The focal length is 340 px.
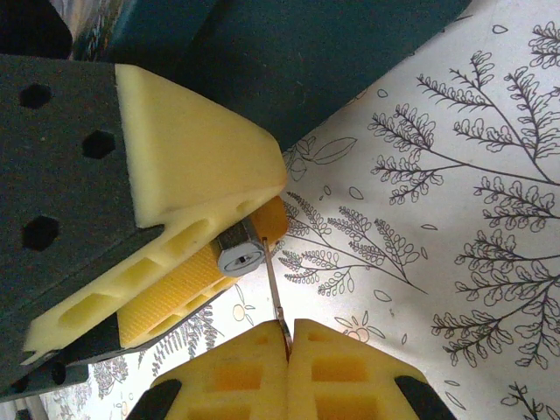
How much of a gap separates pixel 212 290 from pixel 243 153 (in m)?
0.055

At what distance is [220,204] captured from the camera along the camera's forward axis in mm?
67

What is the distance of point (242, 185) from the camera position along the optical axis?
0.072 metres

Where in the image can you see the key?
[274, 290]

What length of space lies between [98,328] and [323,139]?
10.3 centimetres

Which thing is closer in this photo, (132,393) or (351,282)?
(351,282)

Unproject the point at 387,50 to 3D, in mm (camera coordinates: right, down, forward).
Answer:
(33, -50, 106)

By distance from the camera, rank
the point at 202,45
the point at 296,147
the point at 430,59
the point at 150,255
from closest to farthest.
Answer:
the point at 150,255 < the point at 202,45 < the point at 430,59 < the point at 296,147

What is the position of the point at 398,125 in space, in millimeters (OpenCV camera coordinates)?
(40, -29, 116)

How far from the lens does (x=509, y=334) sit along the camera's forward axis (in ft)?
0.286

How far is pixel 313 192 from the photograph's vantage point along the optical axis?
0.139 metres

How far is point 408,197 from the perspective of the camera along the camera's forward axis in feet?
0.364

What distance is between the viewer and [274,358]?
71 mm

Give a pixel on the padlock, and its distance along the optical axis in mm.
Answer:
(239, 255), 86 mm

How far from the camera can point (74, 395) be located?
30.6 cm

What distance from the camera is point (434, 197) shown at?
105 millimetres

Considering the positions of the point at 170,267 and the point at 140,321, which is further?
the point at 140,321

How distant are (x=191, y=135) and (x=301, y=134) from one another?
0.230 ft

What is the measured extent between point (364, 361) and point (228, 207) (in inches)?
1.66
